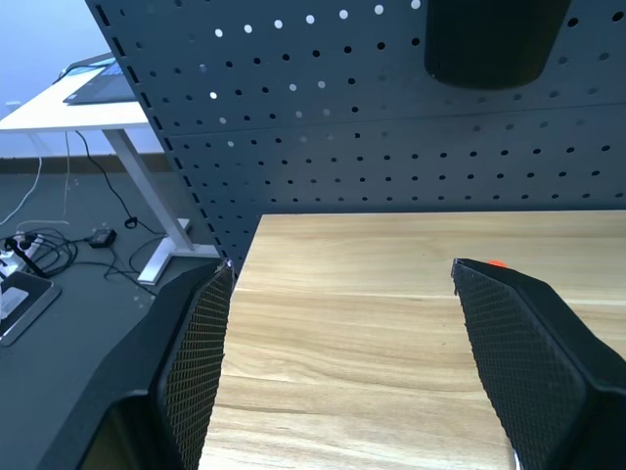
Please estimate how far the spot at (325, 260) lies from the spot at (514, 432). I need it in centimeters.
29.0
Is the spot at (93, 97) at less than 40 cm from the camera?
no
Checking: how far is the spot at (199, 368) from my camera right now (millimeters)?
74
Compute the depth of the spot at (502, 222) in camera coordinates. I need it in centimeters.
34.7
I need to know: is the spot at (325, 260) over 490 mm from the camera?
no
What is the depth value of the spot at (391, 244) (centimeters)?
36.0
